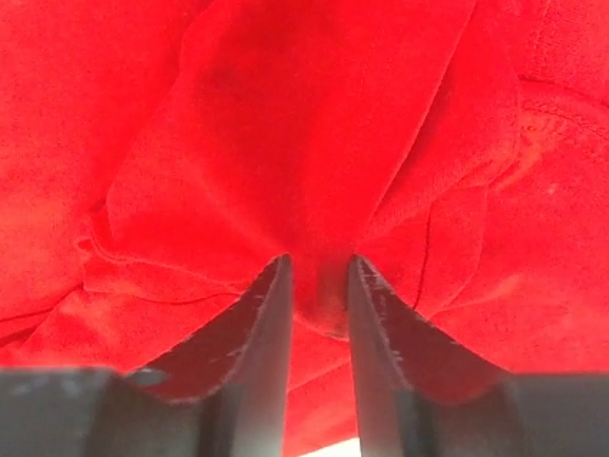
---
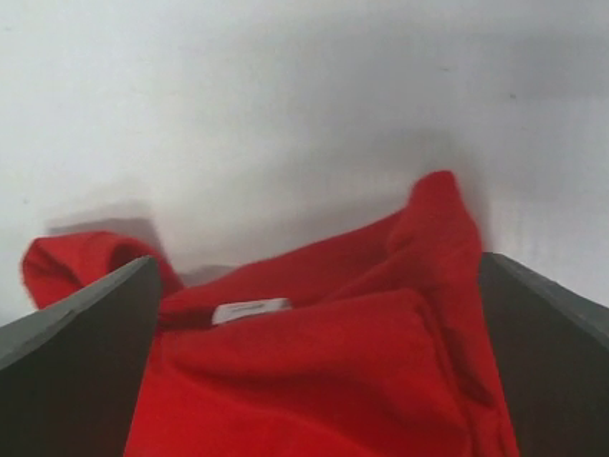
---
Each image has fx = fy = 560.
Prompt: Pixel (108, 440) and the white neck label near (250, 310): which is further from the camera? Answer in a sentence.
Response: The white neck label near (250, 310) sits farther back.

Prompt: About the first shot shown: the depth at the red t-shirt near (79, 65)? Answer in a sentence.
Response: Its depth is about 180 mm.

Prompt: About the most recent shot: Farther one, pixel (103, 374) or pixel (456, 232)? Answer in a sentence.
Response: It would be pixel (456, 232).

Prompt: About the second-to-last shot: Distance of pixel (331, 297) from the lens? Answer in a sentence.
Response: The camera is 158 mm from pixel (331, 297).

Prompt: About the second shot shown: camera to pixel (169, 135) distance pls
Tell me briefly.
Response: Maybe 234 mm.

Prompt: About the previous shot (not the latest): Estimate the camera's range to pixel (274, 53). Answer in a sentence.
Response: I'd say 159 mm.

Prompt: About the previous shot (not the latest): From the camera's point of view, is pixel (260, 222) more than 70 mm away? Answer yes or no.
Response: yes

